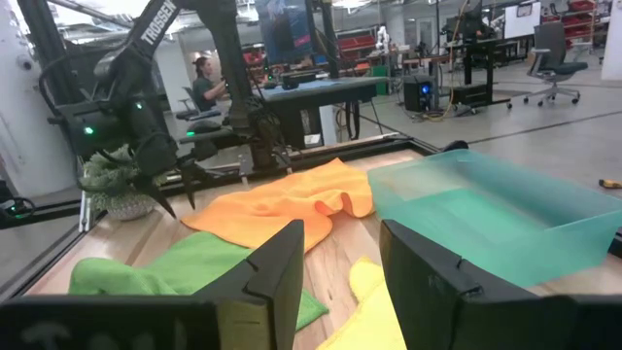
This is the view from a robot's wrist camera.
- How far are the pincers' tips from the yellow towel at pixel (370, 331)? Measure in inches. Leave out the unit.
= 8.2
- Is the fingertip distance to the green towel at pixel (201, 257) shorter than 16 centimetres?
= No
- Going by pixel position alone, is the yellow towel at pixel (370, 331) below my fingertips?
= Yes
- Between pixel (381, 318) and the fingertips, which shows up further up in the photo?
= The fingertips
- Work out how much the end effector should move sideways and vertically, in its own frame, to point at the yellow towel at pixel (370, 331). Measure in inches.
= 1.7 right and 6.6 down
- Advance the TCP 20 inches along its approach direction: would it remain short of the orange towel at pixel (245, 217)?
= No
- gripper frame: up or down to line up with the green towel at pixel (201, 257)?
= down
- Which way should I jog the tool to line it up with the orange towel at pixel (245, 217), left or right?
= left
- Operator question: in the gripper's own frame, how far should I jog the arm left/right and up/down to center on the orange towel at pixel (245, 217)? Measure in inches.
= 4.8 left and 7.7 down
